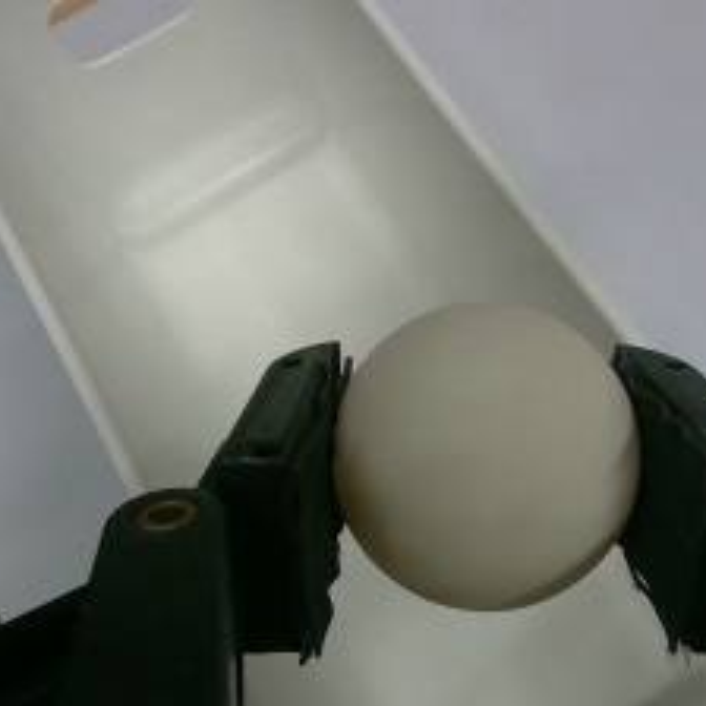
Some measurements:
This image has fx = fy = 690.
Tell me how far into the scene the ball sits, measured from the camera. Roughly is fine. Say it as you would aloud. Eighty-five millimetres.
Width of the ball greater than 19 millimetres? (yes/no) Yes.
